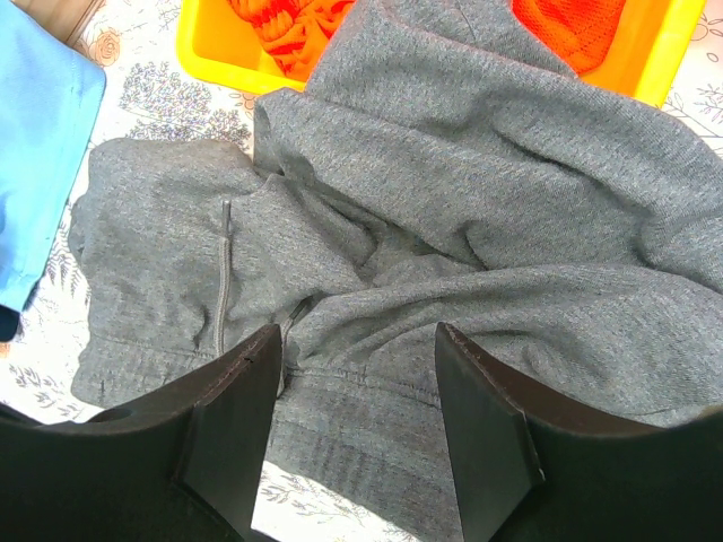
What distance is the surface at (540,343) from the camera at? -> About 17.6 cm
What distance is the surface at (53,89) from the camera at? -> About 35.0 cm
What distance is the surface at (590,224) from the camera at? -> About 18.9 cm
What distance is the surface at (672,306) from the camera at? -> About 15.1 cm
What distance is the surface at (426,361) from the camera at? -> About 18.2 cm
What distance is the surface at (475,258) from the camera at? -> About 20.8 cm
